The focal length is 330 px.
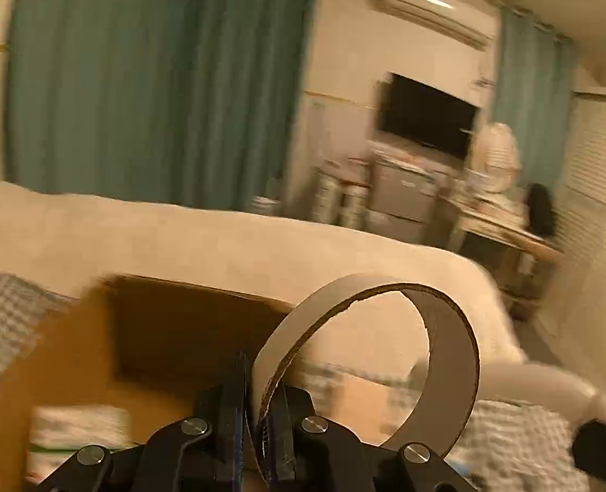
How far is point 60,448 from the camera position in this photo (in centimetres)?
16.6

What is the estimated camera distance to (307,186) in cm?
233.3

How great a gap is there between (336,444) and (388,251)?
662 millimetres

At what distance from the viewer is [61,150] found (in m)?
1.043

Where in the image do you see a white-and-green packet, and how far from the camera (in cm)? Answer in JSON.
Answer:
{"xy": [77, 431], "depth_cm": 18.6}

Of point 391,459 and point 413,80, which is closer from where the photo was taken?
point 391,459

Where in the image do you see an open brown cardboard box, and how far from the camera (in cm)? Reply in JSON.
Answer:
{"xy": [164, 328], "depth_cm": 33.2}

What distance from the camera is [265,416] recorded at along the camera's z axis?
8.8 centimetres

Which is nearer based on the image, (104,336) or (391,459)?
(391,459)

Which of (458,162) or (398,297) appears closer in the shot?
(398,297)

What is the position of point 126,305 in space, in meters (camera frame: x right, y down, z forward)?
(-0.191, 0.063, 0.323)

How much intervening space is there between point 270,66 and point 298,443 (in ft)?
7.847

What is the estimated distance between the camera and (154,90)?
1.812 m

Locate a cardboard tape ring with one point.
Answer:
(440, 355)

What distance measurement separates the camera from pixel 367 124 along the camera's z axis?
217.4 cm

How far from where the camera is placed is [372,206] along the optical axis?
2001mm

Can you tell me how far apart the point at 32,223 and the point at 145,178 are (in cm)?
154.8

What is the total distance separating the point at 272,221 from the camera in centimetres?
72.2

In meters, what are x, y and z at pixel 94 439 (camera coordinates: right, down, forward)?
(-0.154, 0.147, 0.185)

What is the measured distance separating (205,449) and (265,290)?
0.452m
